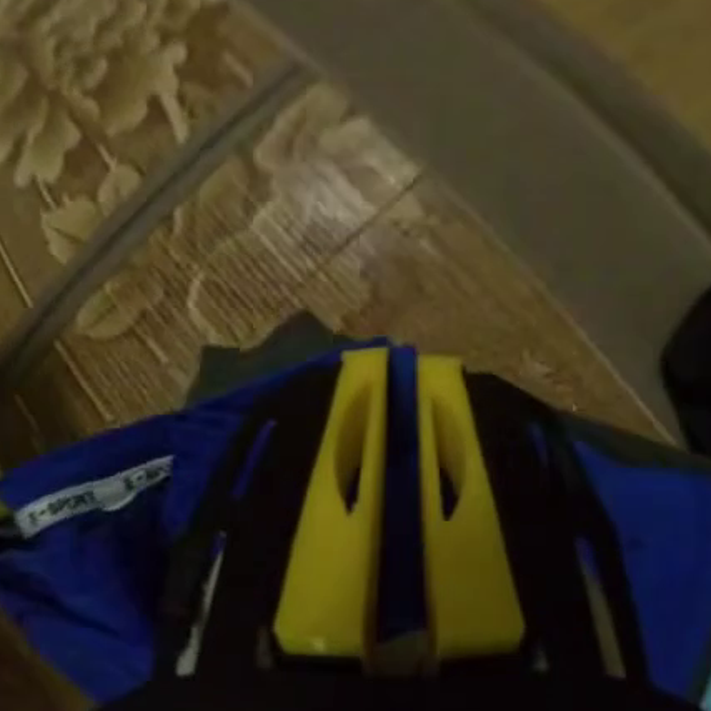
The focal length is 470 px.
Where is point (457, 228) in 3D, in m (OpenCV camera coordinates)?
(0.061, -0.077, 0.275)

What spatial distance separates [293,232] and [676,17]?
1181 millimetres

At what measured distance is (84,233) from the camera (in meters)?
0.30

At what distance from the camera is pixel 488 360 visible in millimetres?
267

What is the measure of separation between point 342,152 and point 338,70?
0.215 ft

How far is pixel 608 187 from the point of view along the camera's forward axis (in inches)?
10.39

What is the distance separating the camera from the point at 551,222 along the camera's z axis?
10.54 inches

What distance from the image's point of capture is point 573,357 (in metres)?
0.26

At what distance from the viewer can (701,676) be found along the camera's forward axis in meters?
0.20

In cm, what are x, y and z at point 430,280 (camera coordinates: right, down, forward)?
(4.4, -4.5, 27.5)

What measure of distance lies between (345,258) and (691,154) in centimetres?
24.1

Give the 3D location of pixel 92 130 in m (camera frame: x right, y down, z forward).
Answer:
(-0.205, -0.172, 0.311)

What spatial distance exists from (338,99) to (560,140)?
14.9 cm

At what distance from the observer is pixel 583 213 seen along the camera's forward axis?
0.27 metres

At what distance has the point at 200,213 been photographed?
0.969 feet

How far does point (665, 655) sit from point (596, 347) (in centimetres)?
19.3

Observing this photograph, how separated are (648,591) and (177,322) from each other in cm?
32.4

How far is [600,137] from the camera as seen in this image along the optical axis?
26.6 cm
